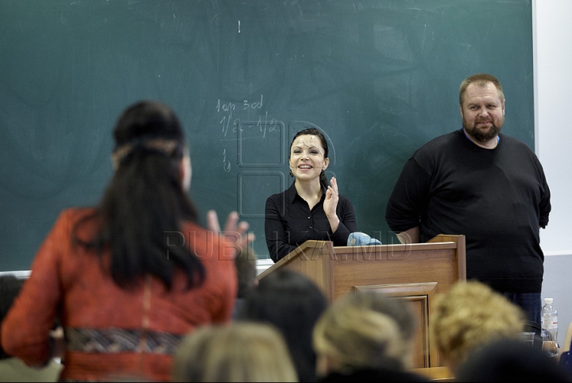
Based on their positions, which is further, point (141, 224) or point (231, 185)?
point (231, 185)

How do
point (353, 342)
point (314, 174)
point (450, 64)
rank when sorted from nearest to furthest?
point (353, 342), point (314, 174), point (450, 64)

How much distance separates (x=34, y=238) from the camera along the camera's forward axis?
25.7 ft

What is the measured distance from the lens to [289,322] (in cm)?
311

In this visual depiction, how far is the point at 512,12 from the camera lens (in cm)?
946

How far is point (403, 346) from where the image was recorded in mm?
2941

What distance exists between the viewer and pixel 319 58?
8742 mm

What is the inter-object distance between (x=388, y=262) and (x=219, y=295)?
9.12 ft

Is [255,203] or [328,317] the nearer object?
[328,317]

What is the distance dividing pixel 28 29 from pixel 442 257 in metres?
3.11

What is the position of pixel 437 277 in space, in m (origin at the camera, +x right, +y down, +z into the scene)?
(0.72, 0.41, 6.12)

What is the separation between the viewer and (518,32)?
372 inches

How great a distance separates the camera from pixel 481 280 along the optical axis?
761 cm

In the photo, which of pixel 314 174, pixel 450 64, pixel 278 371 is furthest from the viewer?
pixel 450 64

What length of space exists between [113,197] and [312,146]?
4.74 m

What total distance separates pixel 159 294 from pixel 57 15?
505 centimetres

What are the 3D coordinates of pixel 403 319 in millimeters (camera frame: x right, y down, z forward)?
(270, 293, 2945)

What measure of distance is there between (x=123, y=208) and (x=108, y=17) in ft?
16.8

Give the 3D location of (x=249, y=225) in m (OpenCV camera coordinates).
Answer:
(-0.24, 0.23, 8.60)

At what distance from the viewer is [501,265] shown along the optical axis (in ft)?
24.9

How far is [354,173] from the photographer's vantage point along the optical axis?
891 cm

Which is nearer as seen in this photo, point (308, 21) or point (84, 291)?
point (84, 291)

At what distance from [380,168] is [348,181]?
0.27 m
